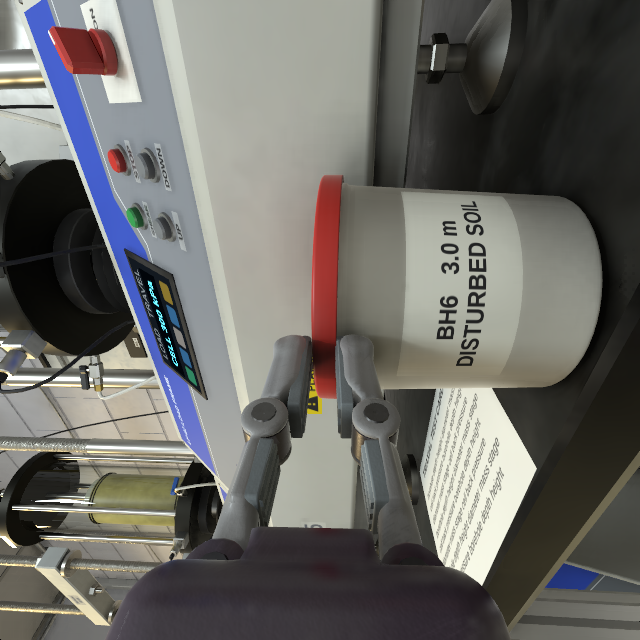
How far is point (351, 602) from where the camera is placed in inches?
1.86

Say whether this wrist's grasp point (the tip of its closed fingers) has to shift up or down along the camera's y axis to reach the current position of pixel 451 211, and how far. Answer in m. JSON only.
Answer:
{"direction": "up", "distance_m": 0.058}

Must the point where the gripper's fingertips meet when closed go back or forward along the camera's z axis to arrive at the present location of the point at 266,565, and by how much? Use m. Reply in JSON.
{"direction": "back", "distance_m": 0.065}

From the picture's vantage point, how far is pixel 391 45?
169 millimetres

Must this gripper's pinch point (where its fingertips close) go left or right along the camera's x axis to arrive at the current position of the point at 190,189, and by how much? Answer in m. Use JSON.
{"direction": "left", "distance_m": 0.081}

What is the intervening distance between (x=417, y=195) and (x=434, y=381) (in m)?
0.075

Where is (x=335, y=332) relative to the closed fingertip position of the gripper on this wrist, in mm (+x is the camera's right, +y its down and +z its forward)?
(4, -14, 1)

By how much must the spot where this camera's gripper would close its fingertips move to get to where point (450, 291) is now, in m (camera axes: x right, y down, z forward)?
(0.044, -0.028, 0.000)

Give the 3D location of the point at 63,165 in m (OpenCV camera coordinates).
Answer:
(-0.332, -0.200, 0.443)

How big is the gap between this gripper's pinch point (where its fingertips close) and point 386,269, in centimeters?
4.2

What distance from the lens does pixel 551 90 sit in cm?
15.3

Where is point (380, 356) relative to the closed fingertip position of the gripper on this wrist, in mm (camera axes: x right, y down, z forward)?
(22, -4, 10)

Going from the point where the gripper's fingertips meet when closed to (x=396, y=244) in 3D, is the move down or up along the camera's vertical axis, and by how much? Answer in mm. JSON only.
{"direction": "up", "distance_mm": 45}

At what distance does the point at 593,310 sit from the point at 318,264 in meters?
0.097

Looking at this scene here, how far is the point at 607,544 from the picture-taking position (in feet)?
2.039

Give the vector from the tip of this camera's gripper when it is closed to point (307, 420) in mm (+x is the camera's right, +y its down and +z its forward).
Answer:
(-12, 70, 181)

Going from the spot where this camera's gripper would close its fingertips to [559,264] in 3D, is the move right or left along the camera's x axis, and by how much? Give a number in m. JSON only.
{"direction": "right", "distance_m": 0.082}

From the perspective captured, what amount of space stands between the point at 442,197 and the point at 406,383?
0.076 meters

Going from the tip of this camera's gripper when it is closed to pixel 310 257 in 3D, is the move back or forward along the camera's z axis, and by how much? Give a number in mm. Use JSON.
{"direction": "forward", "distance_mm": 98}

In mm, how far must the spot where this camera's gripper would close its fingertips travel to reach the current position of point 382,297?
33
